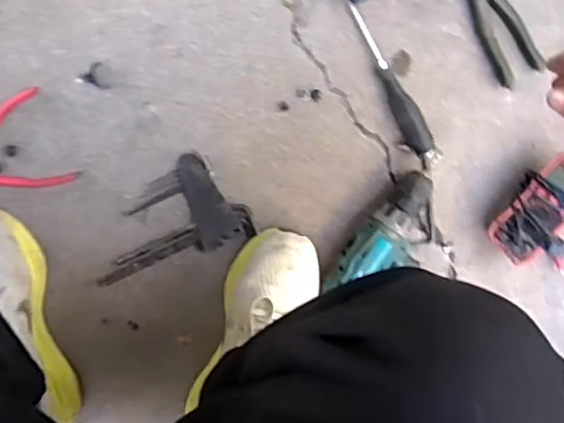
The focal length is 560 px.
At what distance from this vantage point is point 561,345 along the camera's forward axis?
750 millimetres

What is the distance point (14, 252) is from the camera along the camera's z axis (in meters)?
0.62

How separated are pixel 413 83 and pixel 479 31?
9.9 centimetres

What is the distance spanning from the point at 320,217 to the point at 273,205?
57 millimetres

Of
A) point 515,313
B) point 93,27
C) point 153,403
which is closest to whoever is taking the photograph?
point 515,313

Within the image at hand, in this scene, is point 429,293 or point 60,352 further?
point 60,352

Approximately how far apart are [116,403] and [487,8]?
2.059 ft

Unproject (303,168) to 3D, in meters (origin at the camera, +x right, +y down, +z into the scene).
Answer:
(0.026, -0.052, 0.660)

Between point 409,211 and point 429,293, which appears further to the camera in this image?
point 409,211

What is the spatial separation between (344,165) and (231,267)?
0.581ft

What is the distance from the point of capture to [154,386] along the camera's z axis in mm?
700

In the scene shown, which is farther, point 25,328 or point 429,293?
point 25,328

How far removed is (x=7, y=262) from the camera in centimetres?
60.1

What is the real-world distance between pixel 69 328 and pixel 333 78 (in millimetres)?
416

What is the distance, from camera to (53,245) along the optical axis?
0.66 m

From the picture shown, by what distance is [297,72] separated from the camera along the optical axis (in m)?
0.64

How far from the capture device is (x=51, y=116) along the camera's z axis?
627mm

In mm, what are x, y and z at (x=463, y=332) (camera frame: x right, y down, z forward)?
(102, 67, 318)

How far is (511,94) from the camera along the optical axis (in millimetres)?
665

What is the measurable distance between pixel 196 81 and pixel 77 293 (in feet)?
0.90

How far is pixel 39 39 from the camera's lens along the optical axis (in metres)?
0.61

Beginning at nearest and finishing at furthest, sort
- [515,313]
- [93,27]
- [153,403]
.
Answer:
1. [515,313]
2. [93,27]
3. [153,403]

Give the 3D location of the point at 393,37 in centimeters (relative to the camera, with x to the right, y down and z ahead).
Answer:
(13.1, -20.5, 63.3)
